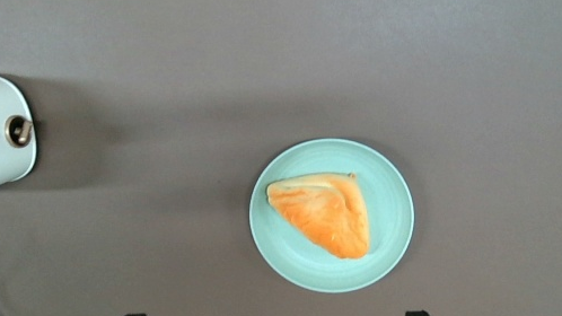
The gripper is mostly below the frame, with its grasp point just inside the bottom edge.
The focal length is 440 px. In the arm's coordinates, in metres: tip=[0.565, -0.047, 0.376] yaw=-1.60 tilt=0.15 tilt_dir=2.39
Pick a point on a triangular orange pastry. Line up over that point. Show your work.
Triangular orange pastry: pixel (324, 204)
Spot straight below the gripper: (332, 129)
Offset right in the picture: about -0.008 m
Offset up in the picture: about -0.081 m
Picture right, in the arm's axes = (cos(yaw), sin(yaw)) = (cos(-1.60), sin(-1.60)) = (-0.029, -1.000)
Picture up, in the arm's axes = (-sin(yaw), cos(yaw)) = (1.000, -0.029)
Move = offset right * picture right + offset up * picture up = -0.008 * (-0.029, -1.000) + (-0.081) * (1.000, -0.029) = (-0.081, 0.010) m
New position = tip + move = (0.565, -0.047) + (-0.081, 0.010) = (0.484, -0.037) m
Distance to move = sqrt((-0.081)^2 + 0.010^2) = 0.082 m
Lined up before moving (within 0.02 m)? 0.082 >= 0.02, so no
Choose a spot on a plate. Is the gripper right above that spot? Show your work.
Plate: pixel (305, 263)
Spot straight below the gripper: (332, 129)
Offset right in the picture: about -0.035 m
Offset up in the picture: about -0.172 m
Picture right, in the arm's axes = (cos(yaw), sin(yaw)) = (cos(-1.60), sin(-1.60)) = (-0.029, -1.000)
Picture up, in the arm's axes = (-sin(yaw), cos(yaw)) = (1.000, -0.029)
Move = offset right * picture right + offset up * picture up = -0.035 * (-0.029, -1.000) + (-0.172) * (1.000, -0.029) = (-0.171, 0.040) m
New position = tip + move = (0.565, -0.047) + (-0.171, 0.040) = (0.394, -0.007) m
Distance to move = sqrt((-0.171)^2 + 0.040^2) = 0.176 m
Lined up (within 0.02 m)? 0.176 >= 0.02, so no
